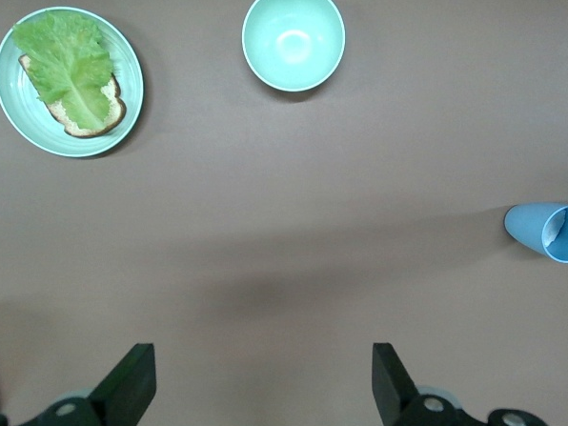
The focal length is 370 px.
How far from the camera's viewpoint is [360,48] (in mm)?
527

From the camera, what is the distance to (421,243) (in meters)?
0.574

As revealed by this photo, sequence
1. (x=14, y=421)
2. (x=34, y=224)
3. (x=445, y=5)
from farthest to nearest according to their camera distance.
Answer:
1. (x=14, y=421)
2. (x=34, y=224)
3. (x=445, y=5)

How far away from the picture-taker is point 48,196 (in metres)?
0.551

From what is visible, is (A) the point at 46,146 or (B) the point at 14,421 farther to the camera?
(B) the point at 14,421

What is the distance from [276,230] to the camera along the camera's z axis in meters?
0.566

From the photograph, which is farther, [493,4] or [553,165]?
[553,165]

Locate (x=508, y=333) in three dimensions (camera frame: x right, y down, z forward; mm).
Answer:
(370, 198, 601)

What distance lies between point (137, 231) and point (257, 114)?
9.91 inches

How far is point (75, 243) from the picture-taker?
0.562 metres

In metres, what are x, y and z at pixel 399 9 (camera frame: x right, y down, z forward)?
(0.165, -0.291, 0.520)

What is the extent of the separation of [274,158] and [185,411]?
0.440m

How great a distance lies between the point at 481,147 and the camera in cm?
55.3

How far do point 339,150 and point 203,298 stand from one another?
31.1 centimetres

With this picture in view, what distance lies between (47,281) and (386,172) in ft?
1.795

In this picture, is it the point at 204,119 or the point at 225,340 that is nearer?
the point at 204,119

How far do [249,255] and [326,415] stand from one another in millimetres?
303

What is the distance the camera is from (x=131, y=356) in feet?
0.449

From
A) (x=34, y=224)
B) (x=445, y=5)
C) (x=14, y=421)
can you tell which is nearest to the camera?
(x=445, y=5)

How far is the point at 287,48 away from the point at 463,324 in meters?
0.512

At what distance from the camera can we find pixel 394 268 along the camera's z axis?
57.9 cm

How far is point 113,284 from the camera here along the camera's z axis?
57.3cm

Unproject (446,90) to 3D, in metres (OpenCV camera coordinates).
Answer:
(0.240, -0.182, 0.539)
